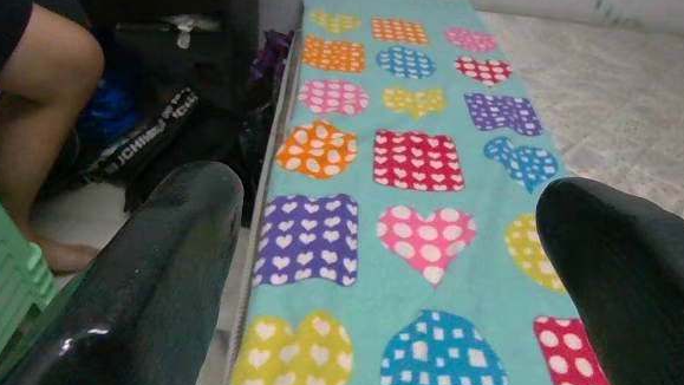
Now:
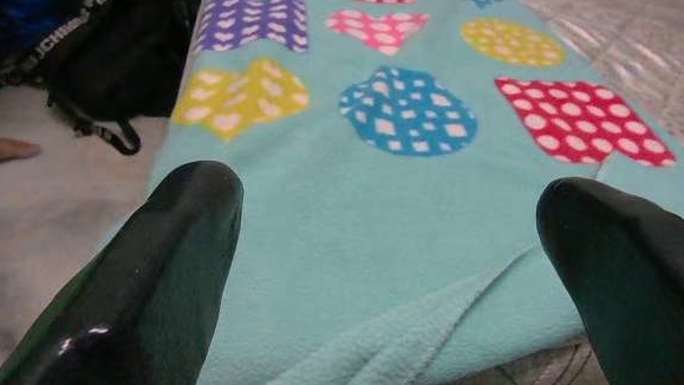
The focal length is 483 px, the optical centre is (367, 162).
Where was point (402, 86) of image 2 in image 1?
[441, 336]
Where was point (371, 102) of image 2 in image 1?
[409, 376]
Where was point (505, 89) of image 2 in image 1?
[542, 338]
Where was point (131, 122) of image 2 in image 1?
hidden
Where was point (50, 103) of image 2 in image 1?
[125, 208]
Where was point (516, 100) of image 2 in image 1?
[553, 358]
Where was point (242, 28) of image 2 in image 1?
[298, 253]
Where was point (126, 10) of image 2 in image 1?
[198, 125]
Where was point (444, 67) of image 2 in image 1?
[485, 302]
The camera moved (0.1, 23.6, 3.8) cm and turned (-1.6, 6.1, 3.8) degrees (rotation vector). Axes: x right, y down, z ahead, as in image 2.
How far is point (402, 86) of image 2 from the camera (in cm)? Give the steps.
In image 1: (441, 336)
Lens distortion: small
Without the rotation = (441, 336) rotated by (1.6, -6.1, -3.8) degrees = (399, 316)
Disparity in y = 316 - 86 = 230 px
Pixels from centre = 316 - 162 = 154 px
Depth = (focal length * move down - pixels from centre * move ahead) / disparity = (483 * 23.6 - 154 * 3.8) / 230 = (11398.8 - 585.2) / 230 = 10813.6 / 230 = 47.0 cm
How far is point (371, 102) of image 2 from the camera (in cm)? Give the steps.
In image 1: (409, 376)
Lens distortion: small
Without the rotation = (409, 376) rotated by (1.6, -6.1, -3.8) degrees = (371, 358)
Disparity in y = 358 - 102 = 256 px
Pixels from centre = 358 - 162 = 196 px
Depth = (focal length * move down - pixels from centre * move ahead) / disparity = (483 * 23.6 - 196 * 3.8) / 256 = (11398.8 - 744.8) / 256 = 10654 / 256 = 41.6 cm
